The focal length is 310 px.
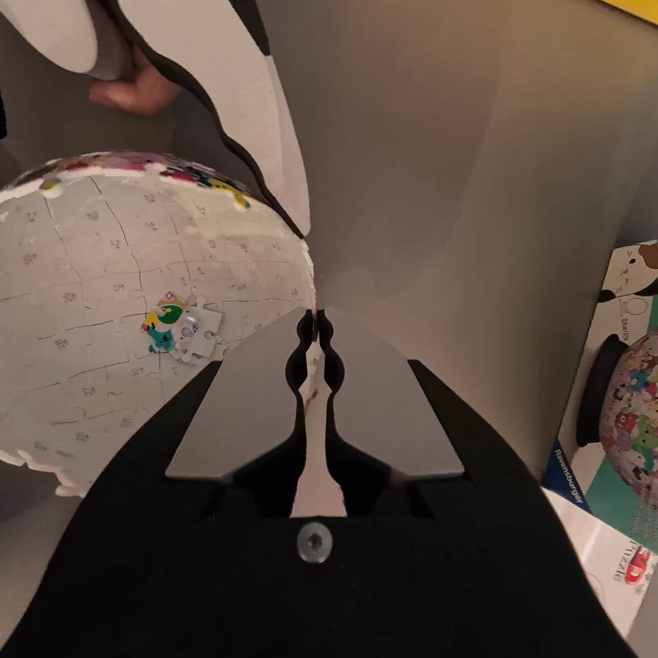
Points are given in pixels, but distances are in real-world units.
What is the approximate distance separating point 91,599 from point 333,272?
0.615 feet

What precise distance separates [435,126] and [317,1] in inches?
4.46

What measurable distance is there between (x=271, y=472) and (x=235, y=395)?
0.024m

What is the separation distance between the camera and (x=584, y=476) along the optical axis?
214 millimetres

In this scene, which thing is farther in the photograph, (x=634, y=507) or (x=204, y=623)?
(x=634, y=507)

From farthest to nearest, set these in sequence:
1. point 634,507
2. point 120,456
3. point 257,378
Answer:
point 634,507 > point 257,378 > point 120,456

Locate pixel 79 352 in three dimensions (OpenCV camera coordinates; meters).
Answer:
(-0.112, 0.011, 0.134)

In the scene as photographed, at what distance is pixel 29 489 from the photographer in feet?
0.584

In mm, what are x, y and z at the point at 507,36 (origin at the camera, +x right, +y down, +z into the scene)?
(130, -213, 229)

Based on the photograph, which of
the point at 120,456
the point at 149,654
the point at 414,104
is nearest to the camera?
the point at 149,654

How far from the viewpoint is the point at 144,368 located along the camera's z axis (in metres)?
0.160

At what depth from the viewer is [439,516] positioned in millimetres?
58

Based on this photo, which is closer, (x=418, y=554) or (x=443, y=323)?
(x=418, y=554)

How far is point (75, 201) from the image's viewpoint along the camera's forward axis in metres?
0.106

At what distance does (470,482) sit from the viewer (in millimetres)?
64

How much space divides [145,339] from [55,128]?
142 millimetres

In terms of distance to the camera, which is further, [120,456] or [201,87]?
[201,87]

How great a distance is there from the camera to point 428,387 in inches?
3.42

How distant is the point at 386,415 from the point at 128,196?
123mm

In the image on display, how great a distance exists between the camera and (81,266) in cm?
13.0

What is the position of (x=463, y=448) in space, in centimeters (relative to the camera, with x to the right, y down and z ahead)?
(3.0, 2.7, 7.0)

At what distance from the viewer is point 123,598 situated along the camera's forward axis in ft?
0.141

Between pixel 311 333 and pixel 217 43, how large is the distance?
9.6cm
